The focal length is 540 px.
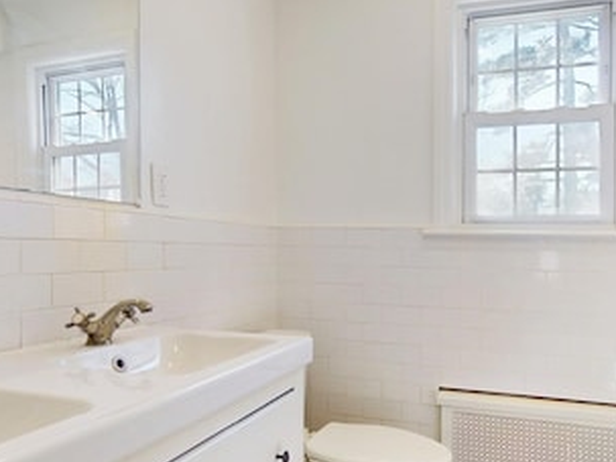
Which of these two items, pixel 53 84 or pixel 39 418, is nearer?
pixel 39 418

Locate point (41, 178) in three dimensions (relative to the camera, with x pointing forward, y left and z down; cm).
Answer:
(126, 59, -12)

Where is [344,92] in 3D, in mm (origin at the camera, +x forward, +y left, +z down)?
(2235, -159, -564)

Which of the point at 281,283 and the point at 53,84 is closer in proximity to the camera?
the point at 53,84

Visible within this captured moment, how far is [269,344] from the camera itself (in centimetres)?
122

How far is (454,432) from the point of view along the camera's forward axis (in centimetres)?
197

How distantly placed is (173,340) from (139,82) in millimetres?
713

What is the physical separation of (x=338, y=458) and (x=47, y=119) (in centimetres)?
121

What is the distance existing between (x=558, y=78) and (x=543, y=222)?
1.83 feet

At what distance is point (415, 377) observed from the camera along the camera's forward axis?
2078 mm

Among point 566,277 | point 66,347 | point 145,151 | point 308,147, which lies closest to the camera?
point 66,347

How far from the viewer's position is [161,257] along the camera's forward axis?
1.62m

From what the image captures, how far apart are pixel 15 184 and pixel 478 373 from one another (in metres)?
1.63

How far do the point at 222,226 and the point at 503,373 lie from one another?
1166 mm

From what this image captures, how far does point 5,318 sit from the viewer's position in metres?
1.15

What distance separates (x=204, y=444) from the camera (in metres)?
0.90

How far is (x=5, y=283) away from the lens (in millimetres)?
1152

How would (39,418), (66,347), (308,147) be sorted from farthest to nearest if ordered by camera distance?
(308,147)
(66,347)
(39,418)

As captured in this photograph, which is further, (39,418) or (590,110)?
(590,110)

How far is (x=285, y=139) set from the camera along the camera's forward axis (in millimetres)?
2346

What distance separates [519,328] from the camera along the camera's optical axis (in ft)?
6.37

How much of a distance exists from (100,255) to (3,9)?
22.8 inches

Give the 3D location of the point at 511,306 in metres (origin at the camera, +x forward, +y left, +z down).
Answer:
(1.96, -0.76, 0.28)
